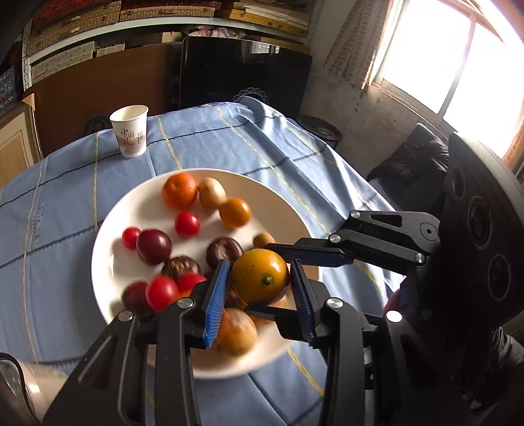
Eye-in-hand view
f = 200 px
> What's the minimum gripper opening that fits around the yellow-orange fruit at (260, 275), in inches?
Looks like 1.4 inches.
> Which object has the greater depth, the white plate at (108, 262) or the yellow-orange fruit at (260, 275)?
The more distant is the white plate.
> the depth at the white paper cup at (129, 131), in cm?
Its depth is about 26.8 centimetres.
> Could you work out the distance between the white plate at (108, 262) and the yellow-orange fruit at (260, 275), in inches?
roughly 6.9 inches
